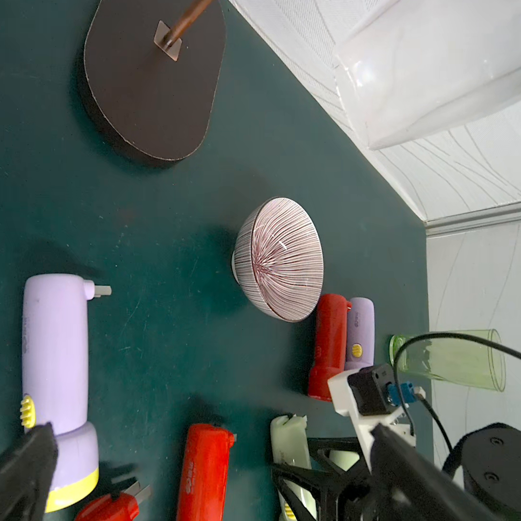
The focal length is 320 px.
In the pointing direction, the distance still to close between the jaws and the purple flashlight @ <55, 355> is 3in.
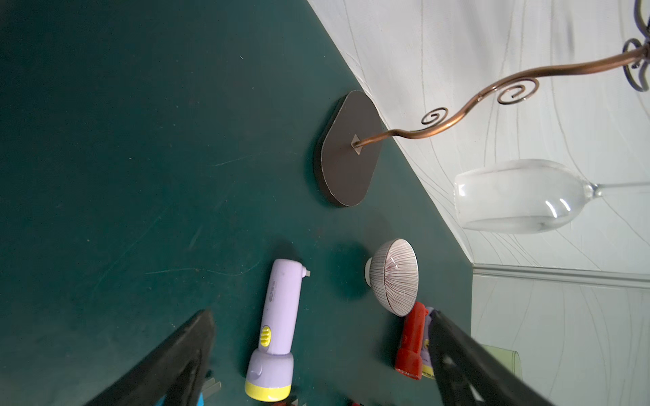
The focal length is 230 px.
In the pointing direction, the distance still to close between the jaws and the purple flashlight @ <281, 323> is 4in.
